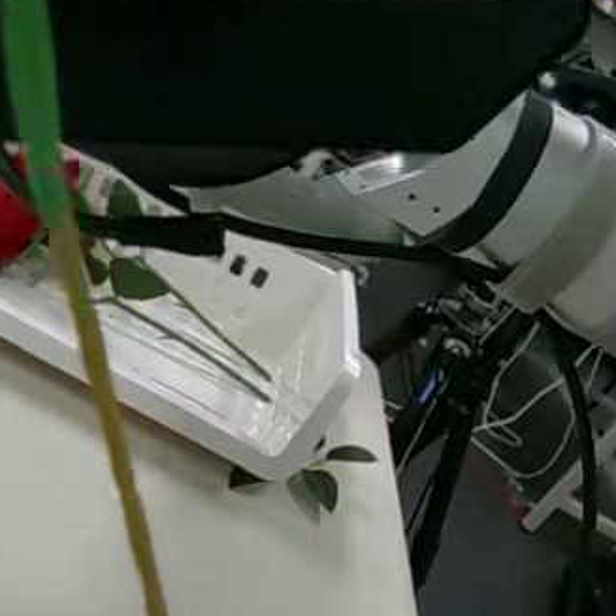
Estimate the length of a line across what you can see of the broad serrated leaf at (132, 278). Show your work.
Physical span ≈ 4.1 cm
Edge pixels: (112, 278), (161, 278)
Span in pixels = 161 − 112 = 49 px
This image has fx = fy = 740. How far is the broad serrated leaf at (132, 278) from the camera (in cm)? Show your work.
Distance = focal length × physical span / span in pixels = 740 × 4.1 / 49 = 61.9 cm
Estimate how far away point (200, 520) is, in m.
0.514
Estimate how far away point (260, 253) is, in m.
0.738
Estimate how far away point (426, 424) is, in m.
1.108
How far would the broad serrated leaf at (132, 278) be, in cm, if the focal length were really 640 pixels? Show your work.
Distance = focal length × physical span / span in pixels = 640 × 4.1 / 49 = 53.6 cm
